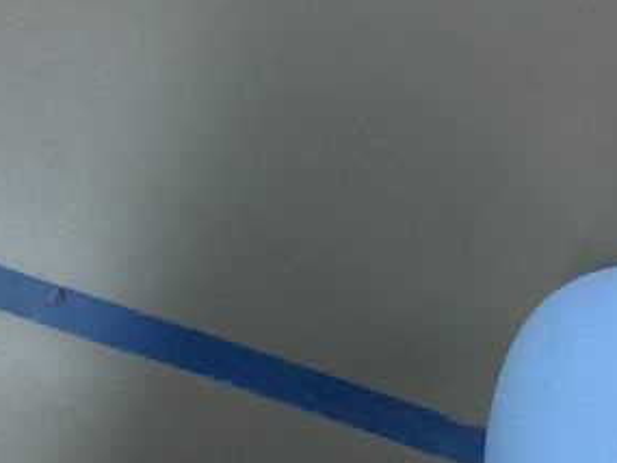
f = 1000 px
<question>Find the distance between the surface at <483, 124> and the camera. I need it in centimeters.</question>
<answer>~24 cm.</answer>
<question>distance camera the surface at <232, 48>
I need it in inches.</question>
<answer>~10 in.</answer>
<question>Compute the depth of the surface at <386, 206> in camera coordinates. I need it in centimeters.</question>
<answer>~24 cm.</answer>
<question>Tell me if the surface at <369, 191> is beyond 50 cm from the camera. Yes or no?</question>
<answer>No.</answer>
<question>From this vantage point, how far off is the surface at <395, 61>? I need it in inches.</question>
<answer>~9 in.</answer>
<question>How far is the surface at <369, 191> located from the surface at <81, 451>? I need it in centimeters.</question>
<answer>~9 cm.</answer>
